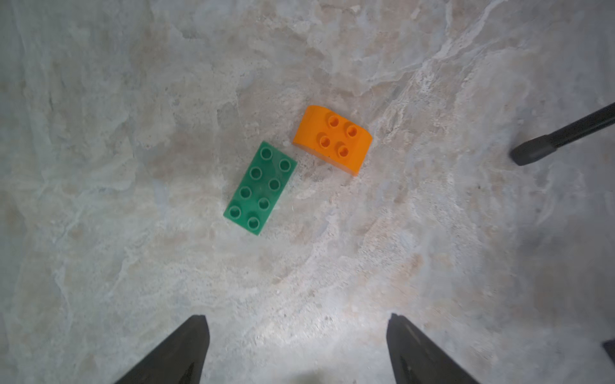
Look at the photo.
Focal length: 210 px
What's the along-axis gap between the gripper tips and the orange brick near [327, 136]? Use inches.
4.2in
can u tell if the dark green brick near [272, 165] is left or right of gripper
left
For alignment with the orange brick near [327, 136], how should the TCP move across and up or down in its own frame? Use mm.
right 22mm, up 55mm
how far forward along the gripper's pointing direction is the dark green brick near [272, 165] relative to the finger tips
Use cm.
9.7cm
